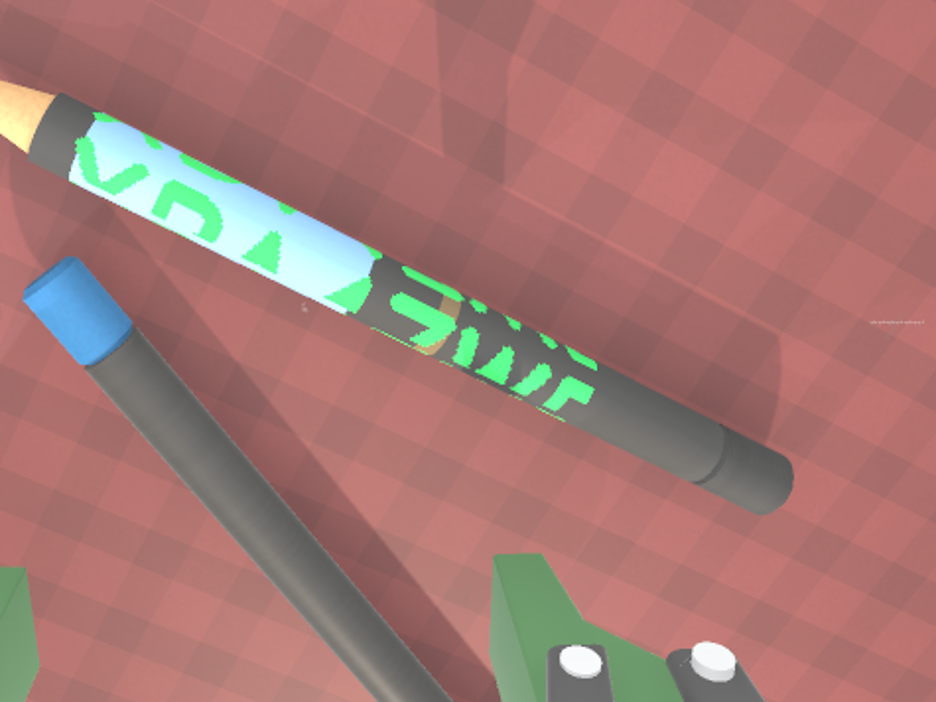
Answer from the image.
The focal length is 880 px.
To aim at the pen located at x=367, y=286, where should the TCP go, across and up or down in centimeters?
Right by 1.5 cm / up by 4.5 cm
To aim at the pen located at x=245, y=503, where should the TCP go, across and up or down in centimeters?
Left by 0.3 cm / up by 1.0 cm
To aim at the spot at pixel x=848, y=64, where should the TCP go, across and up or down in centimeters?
Right by 8.4 cm / up by 7.4 cm
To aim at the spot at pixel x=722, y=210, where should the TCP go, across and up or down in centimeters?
Right by 6.9 cm / up by 5.3 cm
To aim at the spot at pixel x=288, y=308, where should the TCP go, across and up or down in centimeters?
Right by 0.4 cm / up by 3.8 cm
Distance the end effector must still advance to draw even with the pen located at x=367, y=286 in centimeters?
1.1 cm
